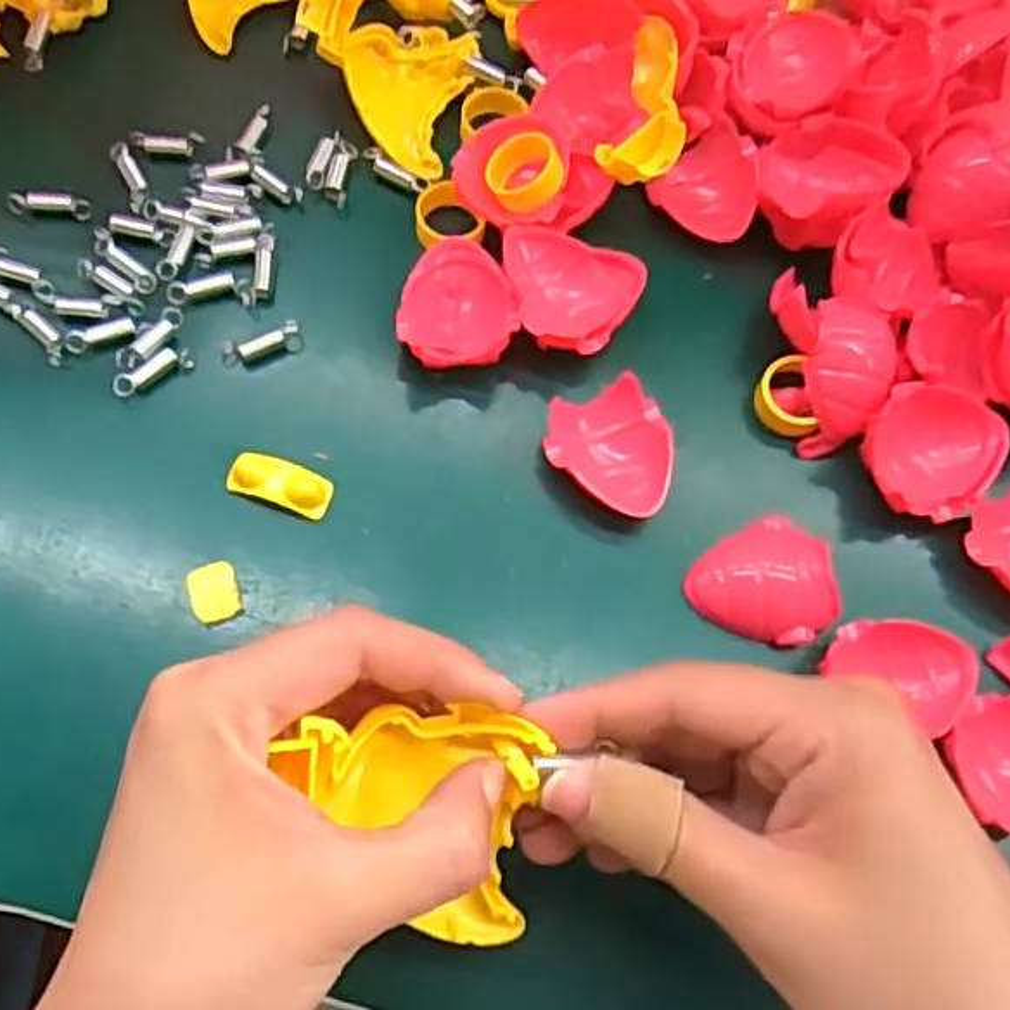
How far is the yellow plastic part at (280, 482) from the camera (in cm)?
31.1
